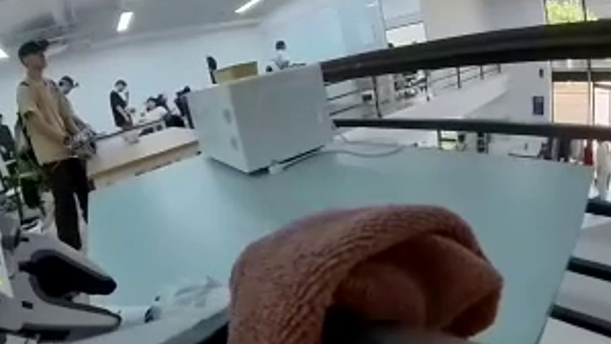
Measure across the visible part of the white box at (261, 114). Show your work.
Actual size ≈ 22.6 cm
Edge pixels: (253, 78), (272, 162)
Size in pixels = √((272 − 253)² + (162 − 78)²) = 86 px
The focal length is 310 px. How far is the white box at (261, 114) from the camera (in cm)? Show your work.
Depth = focal length × actual size ÷ size in pixels = 310 × 22.6 ÷ 86 = 81.5 cm
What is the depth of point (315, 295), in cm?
7.9
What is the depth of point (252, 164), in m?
0.803
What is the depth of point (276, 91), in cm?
80.5
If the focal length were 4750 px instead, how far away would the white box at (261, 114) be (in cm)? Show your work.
Depth = focal length × actual size ÷ size in pixels = 4750 × 22.6 ÷ 86 = 1248.3 cm
